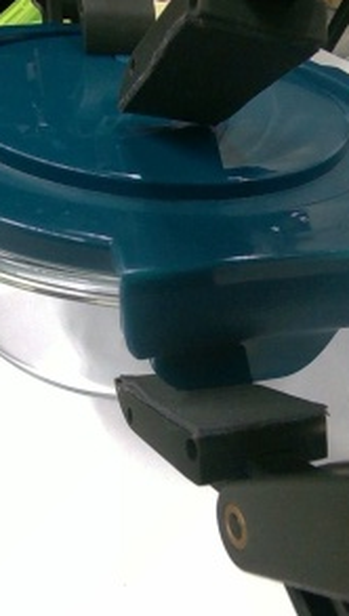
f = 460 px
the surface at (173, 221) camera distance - 0.086 meters
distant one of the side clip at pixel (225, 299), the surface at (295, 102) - The surface at (295, 102)
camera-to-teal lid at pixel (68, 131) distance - 0.107 meters
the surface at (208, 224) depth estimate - 0.087 meters
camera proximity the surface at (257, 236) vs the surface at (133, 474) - The surface at (257, 236)
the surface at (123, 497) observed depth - 0.146 meters
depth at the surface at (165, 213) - 0.088 meters
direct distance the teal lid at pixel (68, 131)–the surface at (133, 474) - 0.106 meters
